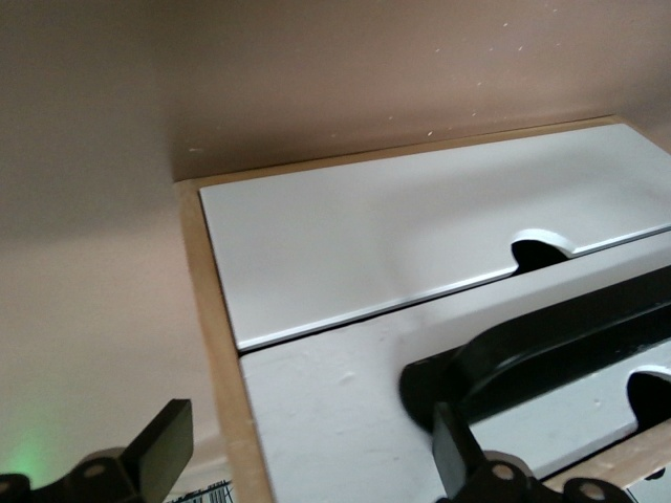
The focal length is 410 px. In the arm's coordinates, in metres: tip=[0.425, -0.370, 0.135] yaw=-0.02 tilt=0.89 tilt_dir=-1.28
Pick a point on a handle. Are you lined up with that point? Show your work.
Handle: pixel (544, 345)
Going straight down, the gripper lands at: (235, 188)
Offset right in the image ≈ 0.093 m
Offset up in the image ≈ 0.019 m, ignoring height (the point only appears below the landing spot because of the viewpoint)
Image right, in the arm's axes = (cos(yaw), sin(yaw)) = (cos(-0.02), sin(-0.02)) = (1.000, -0.020)
Image up, in the arm's axes = (-sin(yaw), cos(yaw)) = (0.020, 1.000)
Move = offset right · image right + offset up · image up = 0.093 · (1.000, -0.020) + 0.019 · (0.020, 1.000) = (0.093, 0.017) m
New position = tip + move = (0.425, -0.370) + (0.093, 0.017) = (0.518, -0.353) m
Length of the move = √(0.093² + 0.017²) = 0.095 m
Lined up (within 0.02 m)? 0.095 ≥ 0.02, so no
